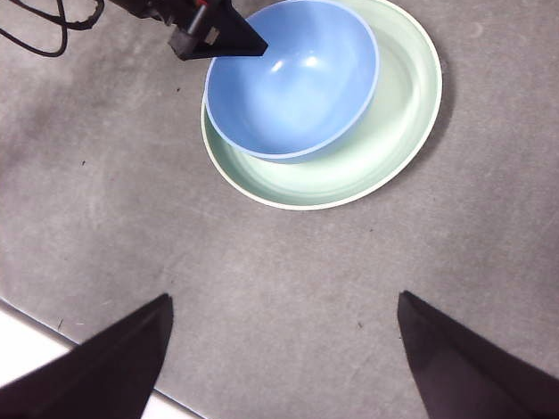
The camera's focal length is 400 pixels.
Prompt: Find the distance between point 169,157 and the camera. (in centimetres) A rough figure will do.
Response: Looks like 39 cm.

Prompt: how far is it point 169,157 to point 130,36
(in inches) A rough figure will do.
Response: Roughly 7 in.

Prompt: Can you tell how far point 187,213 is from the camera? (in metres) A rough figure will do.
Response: Roughly 0.37 m from the viewpoint.

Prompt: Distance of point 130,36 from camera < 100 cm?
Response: yes

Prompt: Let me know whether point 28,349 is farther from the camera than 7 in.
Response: yes

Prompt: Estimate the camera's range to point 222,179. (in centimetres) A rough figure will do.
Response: 37 cm from the camera.

